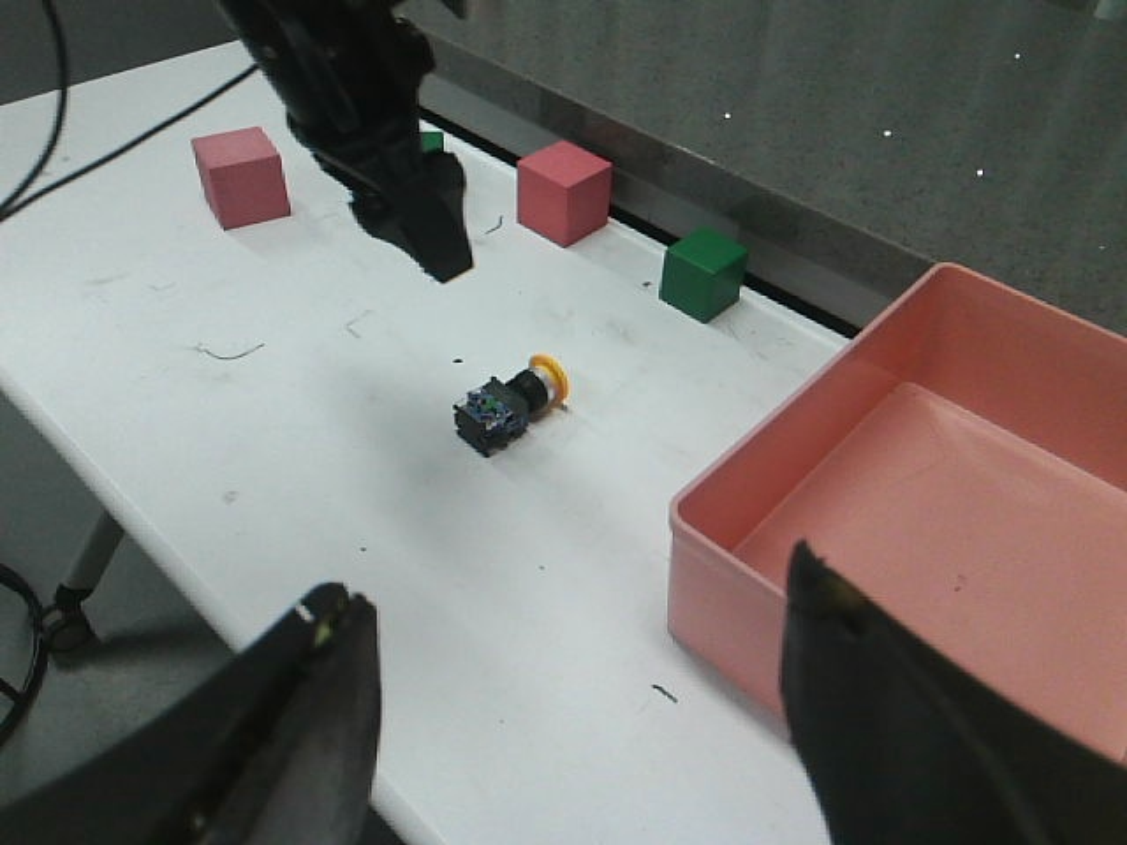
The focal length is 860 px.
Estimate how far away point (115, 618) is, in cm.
132.4
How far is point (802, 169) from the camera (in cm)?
69.1
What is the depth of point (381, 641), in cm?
47.7
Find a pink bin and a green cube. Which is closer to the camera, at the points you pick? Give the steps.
Pink bin: pixel (948, 462), depth ≈ 58.9 cm
Green cube: pixel (701, 273), depth ≈ 67.0 cm
Depths: 58.9 < 67.0
Closer to the camera: pink bin
